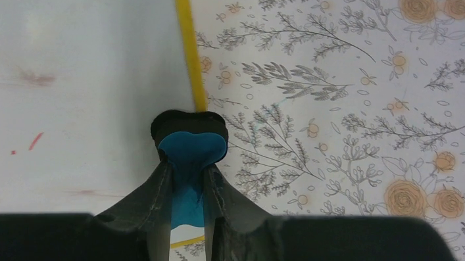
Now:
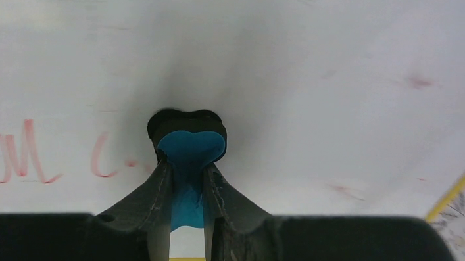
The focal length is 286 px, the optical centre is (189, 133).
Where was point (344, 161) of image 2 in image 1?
[32, 173]
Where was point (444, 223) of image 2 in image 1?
[287, 183]
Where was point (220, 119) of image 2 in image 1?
moved
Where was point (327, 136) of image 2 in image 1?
out of view
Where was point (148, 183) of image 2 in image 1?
on the gripper
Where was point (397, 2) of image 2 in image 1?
out of view
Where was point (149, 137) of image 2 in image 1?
moved
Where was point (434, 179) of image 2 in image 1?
hidden
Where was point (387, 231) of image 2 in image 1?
on the gripper
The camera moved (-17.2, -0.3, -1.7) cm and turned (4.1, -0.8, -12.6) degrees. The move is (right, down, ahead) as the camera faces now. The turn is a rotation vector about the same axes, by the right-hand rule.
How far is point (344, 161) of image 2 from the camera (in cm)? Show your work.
In image 1: (32, 173)
Lens distortion: small
With the camera's turn undone = (32, 173) rotated by (-4.1, 0.8, 12.6) degrees = (29, 159)
Parallax in x = 29 - 344 = -315 px
Pixels from centre = 29 - 189 = -160 px
Depth = (focal length · move right - pixels from centre · move ahead) / parallax = (286 · (-17.2) - (-160) · (-1.7)) / (-315) = (-4919.2 - 272) / (-315) = -5191.2 / (-315) = 16.5 cm
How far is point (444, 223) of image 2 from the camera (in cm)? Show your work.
In image 1: (287, 183)
Lens distortion: small
With the camera's turn undone = (287, 183) rotated by (-4.1, 0.8, 12.6) degrees = (277, 226)
Parallax in x = 277 - 444 = -167 px
Pixels from centre = 277 - 189 = 88 px
Depth = (focal length · move right - pixels from centre · move ahead) / parallax = (286 · (-17.2) - 88 · (-1.7)) / (-167) = (-4919.2 - (-149.6)) / (-167) = -4769.6 / (-167) = 28.6 cm
